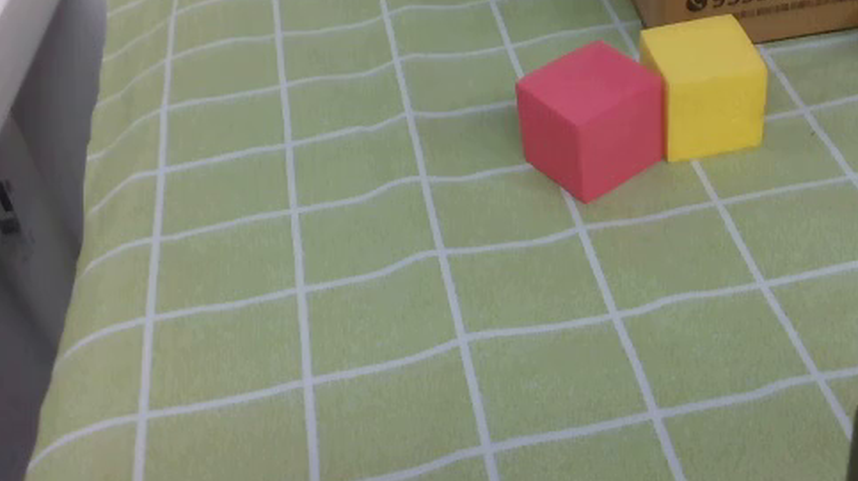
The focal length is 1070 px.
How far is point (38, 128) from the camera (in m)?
0.666
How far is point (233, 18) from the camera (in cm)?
49.0
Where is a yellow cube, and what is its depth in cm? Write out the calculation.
Location: (706, 57)
Opposite edges: (695, 21), (723, 151)
Apparent size = √((723 − 695)² + (151 − 21)²) = 133 px
Actual size ≈ 4.8 cm
Depth = focal length × actual size ÷ apparent size = 1070 × 4.8 ÷ 133 = 38.6 cm
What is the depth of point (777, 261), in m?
0.344
